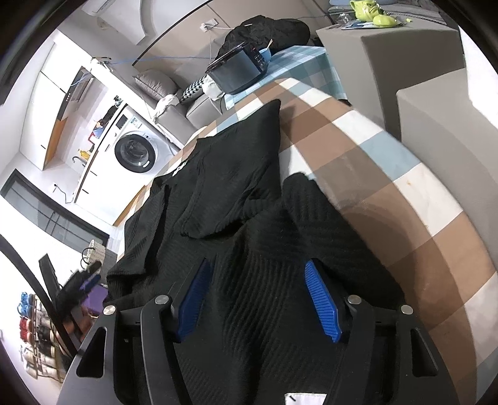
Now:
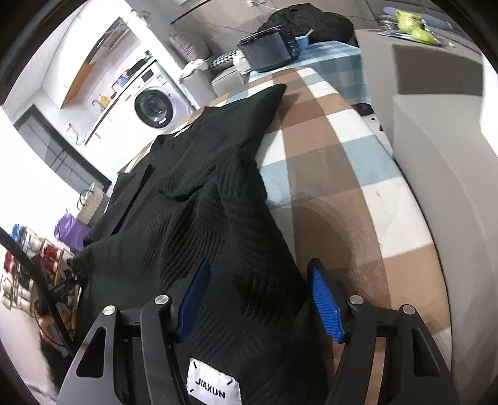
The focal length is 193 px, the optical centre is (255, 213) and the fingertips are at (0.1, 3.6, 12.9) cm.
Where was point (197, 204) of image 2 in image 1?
[249, 239]
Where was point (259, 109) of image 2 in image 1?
[265, 129]
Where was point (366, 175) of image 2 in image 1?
[393, 169]
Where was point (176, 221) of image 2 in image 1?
[228, 262]
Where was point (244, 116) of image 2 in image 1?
[250, 140]
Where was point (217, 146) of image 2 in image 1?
[232, 176]
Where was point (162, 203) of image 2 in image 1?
[187, 246]
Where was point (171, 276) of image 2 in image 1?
[238, 322]
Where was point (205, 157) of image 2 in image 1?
[224, 189]
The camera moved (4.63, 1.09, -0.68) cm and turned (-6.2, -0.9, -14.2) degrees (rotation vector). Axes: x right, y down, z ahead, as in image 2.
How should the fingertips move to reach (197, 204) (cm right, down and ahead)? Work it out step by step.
In image 1: (249, 239)
Lens distortion: small
Without the rotation = (249, 239) rotated by (6.2, 0.9, 14.2) degrees = (248, 216)
Disparity in x = 248 - 197 = 51 px
Pixels from centre = 248 - 255 = -7 px
Depth = (focal length * move right - pixels from centre * move ahead) / disparity = (193 * 4.63 - (-7) * (-0.68)) / 51 = (893.59 - 4.76) / 51 = 888.83 / 51 = 17.4 cm
Right of the camera: about -5.5 cm
Down from the camera: about -0.8 cm
Offset = (right, down, depth) - fingertips = (-5.5, -0.8, 17.4) - (0.1, 3.6, 12.9) = (-5.6, -4.4, 4.5) cm
Would the fingertips close on that exact spot? no
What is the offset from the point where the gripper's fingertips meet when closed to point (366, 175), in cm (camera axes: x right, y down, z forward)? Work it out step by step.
In image 1: (393, 169)
Lens distortion: too large to triangulate
Depth: about 15.3 cm
Right of the camera: about 10.2 cm
Down from the camera: about -3.5 cm
Offset = (right, down, depth) - fingertips = (10.2, -3.5, 15.3) - (0.1, 3.6, 12.9) = (10.1, -7.1, 2.4) cm
Would the fingertips close on that exact spot? no
